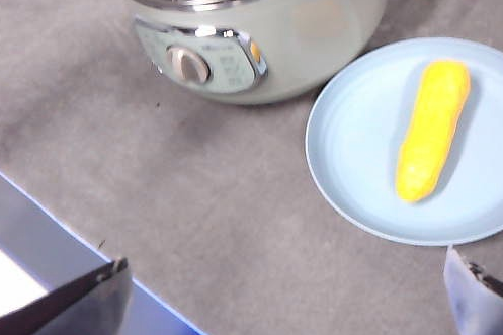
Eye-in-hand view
In real life, the one that is shorter in length out of the plate near (501, 167) and the round knob is the round knob.
Moving the round knob over to the plate near (501, 167) requires a horizontal shift in the frame to the right.
The vertical direction in the picture that takes the plate near (501, 167) to the round knob is up.
camera-frame move from the plate near (501, 167) to the yellow corn near (442, 92): 45 mm left, 60 mm up and 3 mm forward
